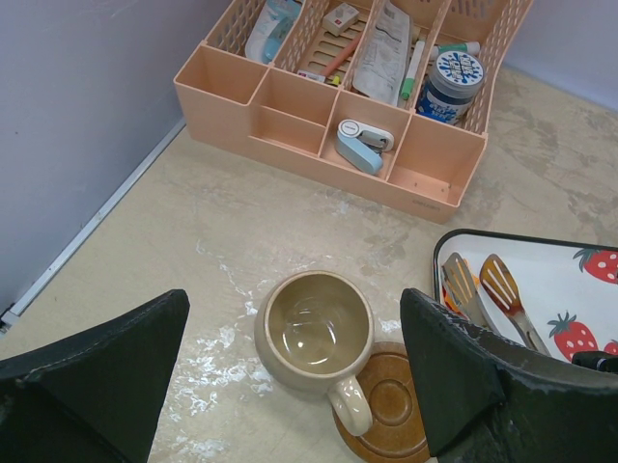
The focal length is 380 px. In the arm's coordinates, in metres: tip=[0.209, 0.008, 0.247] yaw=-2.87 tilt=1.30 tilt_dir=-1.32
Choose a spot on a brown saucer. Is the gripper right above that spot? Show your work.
Brown saucer: pixel (396, 436)
Going straight down, the gripper lands at: (283, 357)
Error right in the picture: about 0.104 m
Error up in the picture: about -0.054 m
Picture right, in the arm's axes = (cos(yaw), sin(yaw)) = (cos(-2.87), sin(-2.87)) = (-0.963, -0.268)
Picture up, in the arm's axes = (-sin(yaw), cos(yaw)) = (0.268, -0.963)
Move = error right * picture right + error up * picture up = 0.104 * (-0.963, -0.268) + (-0.054) * (0.268, -0.963) = (-0.115, 0.024) m
New position = tip + move = (0.209, 0.008) + (-0.115, 0.024) = (0.094, 0.032) m
Length of the move = sqrt((-0.115)^2 + 0.024^2) = 0.117 m
Lined up (within 0.02 m)? 0.117 >= 0.02, so no
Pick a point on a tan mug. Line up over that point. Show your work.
Tan mug: pixel (314, 322)
Going straight down, the gripper lands at: (283, 357)
Error right in the picture: about 0.030 m
Error up in the picture: about 0.045 m
Picture right, in the arm's axes = (cos(yaw), sin(yaw)) = (cos(-2.87), sin(-2.87)) = (-0.963, -0.268)
Picture up, in the arm's axes = (-sin(yaw), cos(yaw)) = (0.268, -0.963)
Move = error right * picture right + error up * picture up = 0.030 * (-0.963, -0.268) + 0.045 * (0.268, -0.963) = (-0.017, -0.051) m
New position = tip + move = (0.209, 0.008) + (-0.017, -0.051) = (0.192, -0.043) m
Length of the move = sqrt((-0.017)^2 + (-0.051)^2) = 0.054 m
Lined up to begin with (within 0.02 m)? 0.054 >= 0.02, so no
